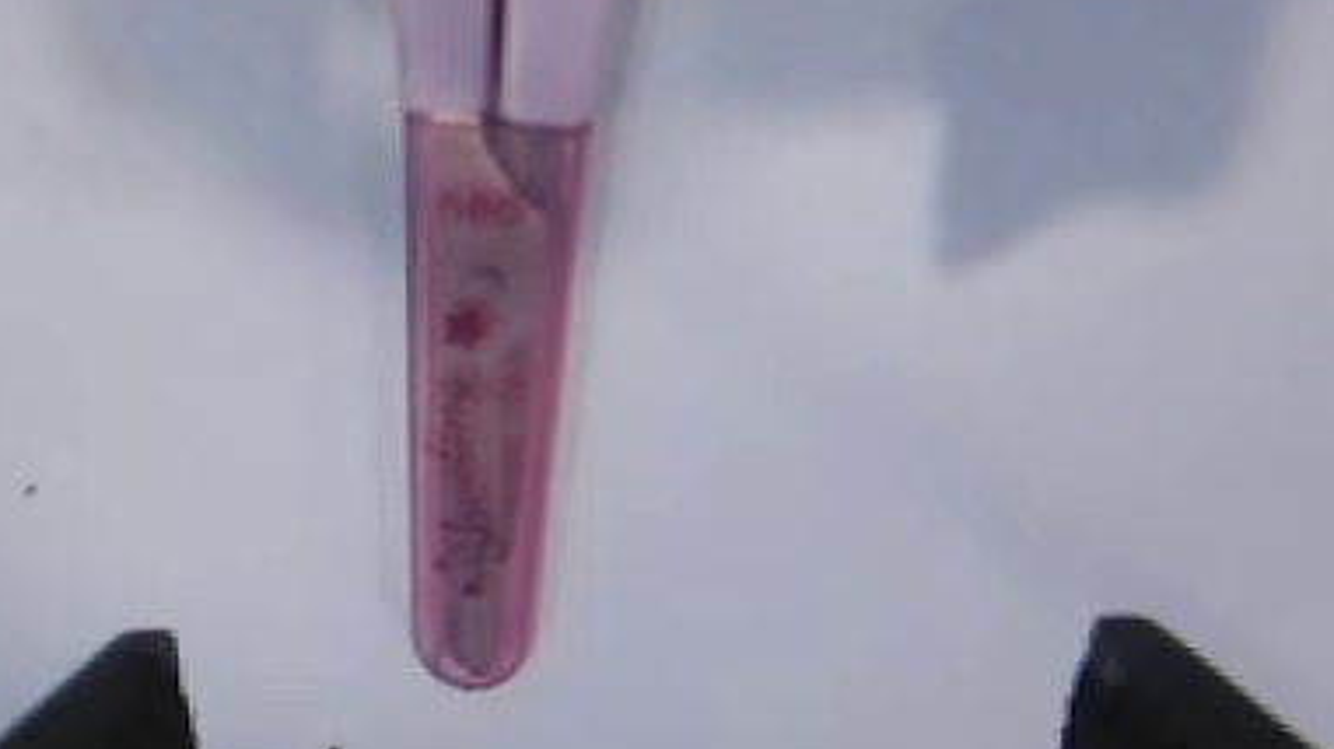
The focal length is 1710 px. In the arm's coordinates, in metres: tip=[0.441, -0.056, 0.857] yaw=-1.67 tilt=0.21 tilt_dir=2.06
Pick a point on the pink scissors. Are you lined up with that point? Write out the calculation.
Pink scissors: pixel (502, 68)
Spot straight below the gripper: (718, 241)
Offset right in the picture ≈ -0.021 m
Offset up in the picture ≈ 0.019 m
Picture right, in the arm's axes = (cos(yaw), sin(yaw)) = (cos(-1.67), sin(-1.67)) = (-0.099, -0.995)
Picture up, in the arm's axes = (-sin(yaw), cos(yaw)) = (0.995, -0.099)
Move = offset right × picture right + offset up × picture up = -0.021 × (-0.099, -0.995) + 0.019 × (0.995, -0.099) = (0.021, 0.019) m
Target = tip + move = (0.441, -0.056) + (0.021, 0.019) = (0.462, -0.037) m
Length of the move = √(0.021² + 0.019²) = 0.028 m
Lined up (within 0.02 m)? 0.028 ≥ 0.02, so no
